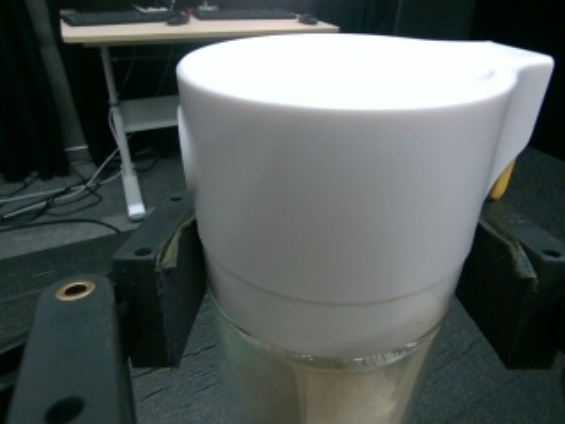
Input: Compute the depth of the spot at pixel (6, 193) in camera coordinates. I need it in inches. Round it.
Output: 67
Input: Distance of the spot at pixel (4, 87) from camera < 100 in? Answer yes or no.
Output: Yes
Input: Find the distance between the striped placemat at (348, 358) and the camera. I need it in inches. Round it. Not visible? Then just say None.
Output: None
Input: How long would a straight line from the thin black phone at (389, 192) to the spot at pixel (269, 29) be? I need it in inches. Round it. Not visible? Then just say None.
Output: None
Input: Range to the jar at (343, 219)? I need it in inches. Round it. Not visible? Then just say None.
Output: 2
